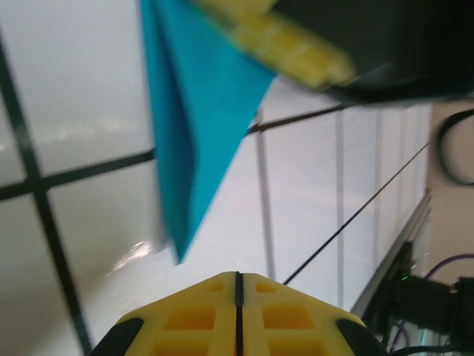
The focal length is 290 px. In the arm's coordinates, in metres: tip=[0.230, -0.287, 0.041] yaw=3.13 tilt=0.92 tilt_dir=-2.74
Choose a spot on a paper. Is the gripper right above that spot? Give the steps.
Paper: pixel (196, 111)
Spot straight below the gripper: (175, 259)
Gap right in the picture ≈ 0.010 m
Gap up in the picture ≈ 0.057 m
Picture right, in the arm's axes = (cos(yaw), sin(yaw)) = (cos(3.13), sin(3.13)) = (-1.000, 0.012)
Picture up, in the arm's axes = (-sin(yaw), cos(yaw)) = (-0.012, -1.000)
Move = gap right × picture right + gap up × picture up = 0.010 × (-1.000, 0.012) + 0.057 × (-0.012, -1.000) = (-0.011, -0.057) m
Target = tip + move = (0.230, -0.287) + (-0.011, -0.057) = (0.219, -0.344) m
Distance to move = √((-0.011)² + (-0.057)²) = 0.058 m
Lined up (within 0.02 m)? 0.058 ≥ 0.02, so no
